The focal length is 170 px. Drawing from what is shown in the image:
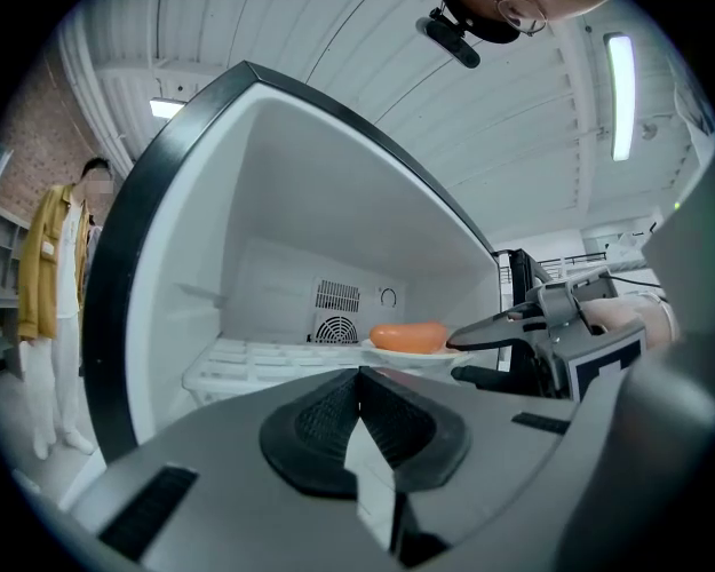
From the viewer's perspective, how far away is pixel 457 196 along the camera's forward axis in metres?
2.082

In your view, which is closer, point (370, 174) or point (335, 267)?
point (370, 174)

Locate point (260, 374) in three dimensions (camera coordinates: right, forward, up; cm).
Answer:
(-6.3, 9.6, -5.8)

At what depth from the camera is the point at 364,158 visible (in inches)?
4.01

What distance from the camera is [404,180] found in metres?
0.118

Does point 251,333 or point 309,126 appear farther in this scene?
point 251,333

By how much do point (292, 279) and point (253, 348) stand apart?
0.122 metres

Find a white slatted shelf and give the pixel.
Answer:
(263, 363)

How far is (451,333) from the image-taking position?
291 millimetres

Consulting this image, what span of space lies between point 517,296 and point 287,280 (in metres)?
0.365

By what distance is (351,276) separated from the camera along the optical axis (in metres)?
0.316

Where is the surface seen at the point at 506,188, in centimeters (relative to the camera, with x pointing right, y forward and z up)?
(196.4, 167.9, 129.0)

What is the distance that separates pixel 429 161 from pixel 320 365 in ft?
7.458

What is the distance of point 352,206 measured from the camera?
15.2 centimetres

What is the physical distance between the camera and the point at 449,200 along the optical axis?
0.501 feet

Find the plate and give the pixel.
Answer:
[415, 359]

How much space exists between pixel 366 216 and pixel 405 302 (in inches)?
10.45

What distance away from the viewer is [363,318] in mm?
323

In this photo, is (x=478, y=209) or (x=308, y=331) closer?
(x=308, y=331)
